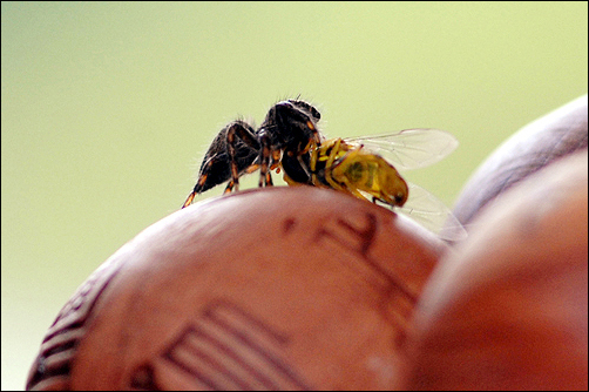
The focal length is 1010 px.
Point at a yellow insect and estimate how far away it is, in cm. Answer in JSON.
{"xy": [380, 174], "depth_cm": 5.2}
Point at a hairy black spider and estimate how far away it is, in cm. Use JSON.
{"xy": [261, 147], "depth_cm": 5.5}
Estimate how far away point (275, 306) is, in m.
0.040
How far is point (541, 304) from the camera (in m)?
0.035
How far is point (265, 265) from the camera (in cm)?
4.1
